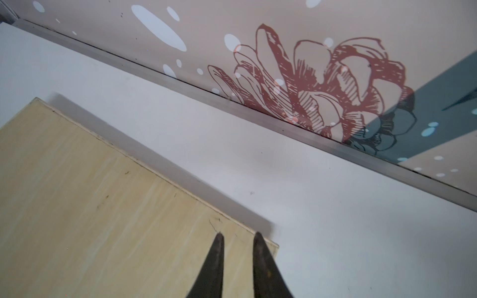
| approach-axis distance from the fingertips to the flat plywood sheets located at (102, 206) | 6.2 cm. |
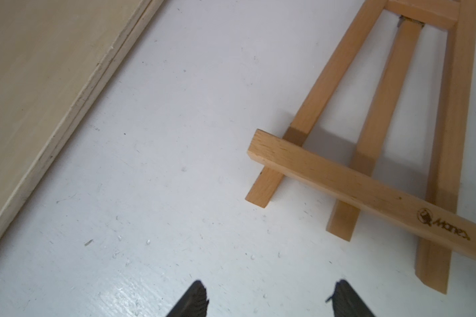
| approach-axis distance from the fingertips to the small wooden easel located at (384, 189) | 7.5 cm. |
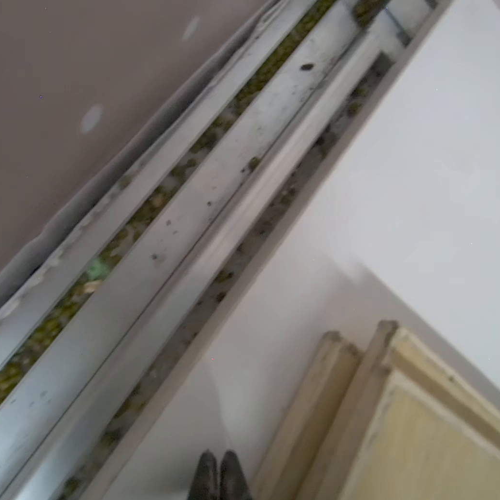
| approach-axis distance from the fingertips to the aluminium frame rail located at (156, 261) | 7.1 cm. |
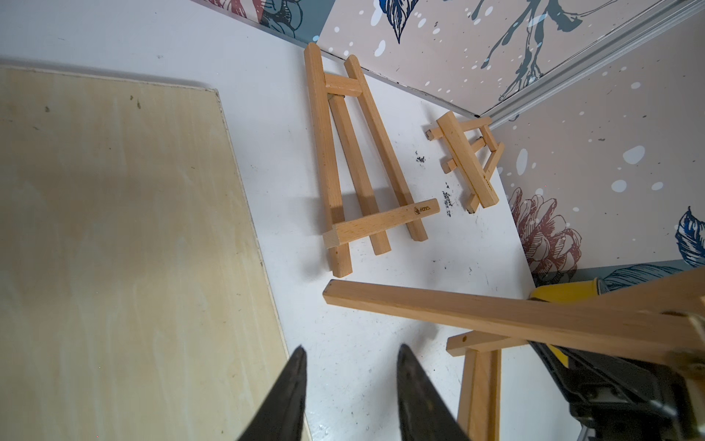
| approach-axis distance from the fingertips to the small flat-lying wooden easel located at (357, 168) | 25.9 cm. |
